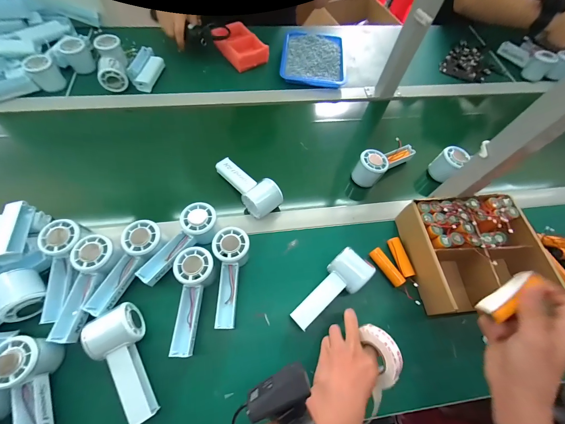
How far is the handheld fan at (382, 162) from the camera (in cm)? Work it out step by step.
Opposite edges: (354, 183), (409, 144)
Physical size: about 14.2 cm
Size in the image = sqrt((409 - 354)^2 + (183 - 144)^2) = 67 px
Focal length: about 250 px
Distance = focal length * physical size / size in the image = 250 * 14.2 / 67 = 53.0 cm
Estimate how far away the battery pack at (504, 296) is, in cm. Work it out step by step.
Opposite edges: (486, 315), (540, 275)
Physical size: about 7.4 cm
Size in the image = sqrt((540 - 486)^2 + (315 - 275)^2) = 67 px
Distance = focal length * physical size / size in the image = 250 * 7.4 / 67 = 27.6 cm
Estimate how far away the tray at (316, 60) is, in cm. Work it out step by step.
Opposite edges: (279, 67), (344, 67)
Physical size: about 18.1 cm
Size in the image = 344 - 279 = 65 px
Distance = focal length * physical size / size in the image = 250 * 18.1 / 65 = 69.6 cm
